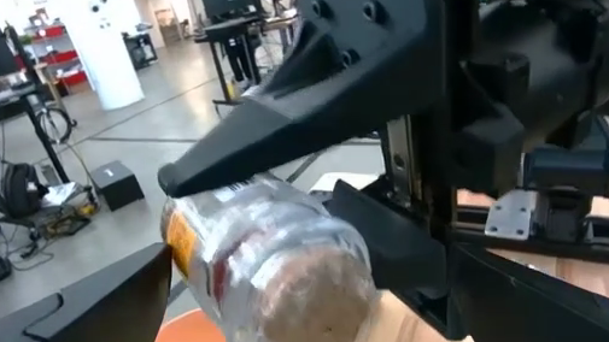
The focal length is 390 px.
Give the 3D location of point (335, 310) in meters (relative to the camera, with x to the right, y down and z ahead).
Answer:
(0.007, 0.030, 0.083)

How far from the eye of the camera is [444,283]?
0.137 m

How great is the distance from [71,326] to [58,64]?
5542 mm

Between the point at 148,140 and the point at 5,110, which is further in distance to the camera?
the point at 148,140

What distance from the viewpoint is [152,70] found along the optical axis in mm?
5894

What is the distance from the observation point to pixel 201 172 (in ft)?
0.321

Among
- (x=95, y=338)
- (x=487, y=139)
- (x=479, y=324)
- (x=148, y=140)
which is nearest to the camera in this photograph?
(x=95, y=338)

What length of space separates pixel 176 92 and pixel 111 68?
0.876 metres

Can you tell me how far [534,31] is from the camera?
13.4 centimetres

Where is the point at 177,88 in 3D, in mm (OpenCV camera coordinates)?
(-1757, -1139, 5340)

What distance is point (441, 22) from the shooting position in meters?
0.092

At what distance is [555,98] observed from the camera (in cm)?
13.2

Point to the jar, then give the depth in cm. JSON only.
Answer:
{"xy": [274, 276], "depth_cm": 7.5}

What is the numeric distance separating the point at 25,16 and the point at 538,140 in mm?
5505

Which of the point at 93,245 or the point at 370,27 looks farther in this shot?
the point at 93,245

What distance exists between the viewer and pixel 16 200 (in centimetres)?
266.4

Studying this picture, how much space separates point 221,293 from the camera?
7.8cm

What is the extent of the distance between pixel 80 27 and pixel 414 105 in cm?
529.3
